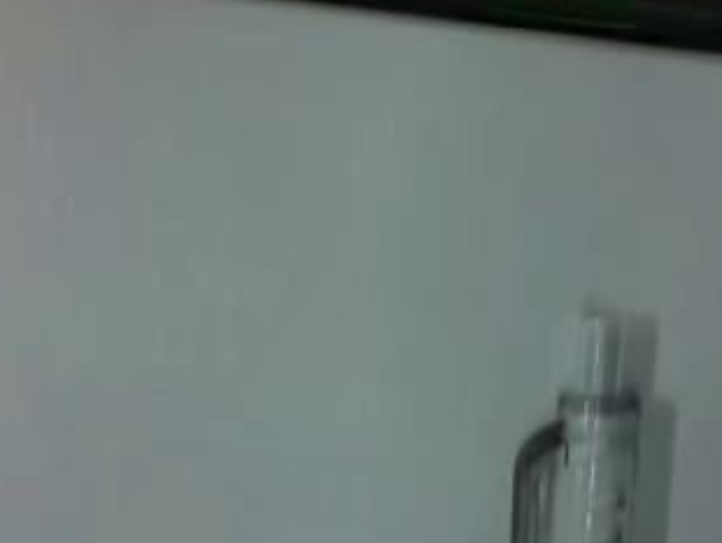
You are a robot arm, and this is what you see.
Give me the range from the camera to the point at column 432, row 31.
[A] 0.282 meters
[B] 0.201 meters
B
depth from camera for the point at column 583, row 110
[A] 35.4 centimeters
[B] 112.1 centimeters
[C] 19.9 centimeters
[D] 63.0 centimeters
C
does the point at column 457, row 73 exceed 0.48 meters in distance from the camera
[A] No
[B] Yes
A
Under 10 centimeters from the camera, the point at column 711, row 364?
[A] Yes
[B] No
B
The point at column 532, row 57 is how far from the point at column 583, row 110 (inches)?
0.4 inches
